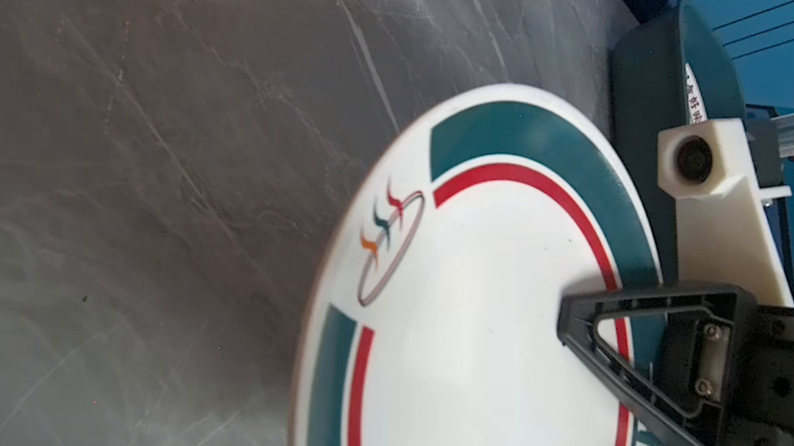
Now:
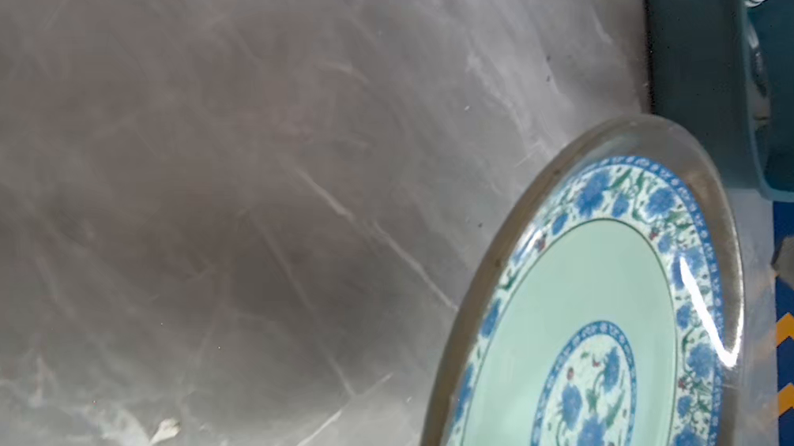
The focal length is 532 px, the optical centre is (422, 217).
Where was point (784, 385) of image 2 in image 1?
out of view
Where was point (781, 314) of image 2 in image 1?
out of view
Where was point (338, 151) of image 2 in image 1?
hidden
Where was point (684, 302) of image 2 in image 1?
out of view
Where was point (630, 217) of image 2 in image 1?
out of view
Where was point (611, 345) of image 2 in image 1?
out of view
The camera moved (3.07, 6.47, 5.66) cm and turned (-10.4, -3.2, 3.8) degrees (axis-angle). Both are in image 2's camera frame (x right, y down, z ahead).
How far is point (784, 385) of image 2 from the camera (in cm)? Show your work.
Match in image 1: out of view, so can't triangulate
Estimated depth ≈ 68.2 cm
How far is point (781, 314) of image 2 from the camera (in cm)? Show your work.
Match in image 1: out of view, so can't triangulate
Estimated depth ≈ 69.2 cm
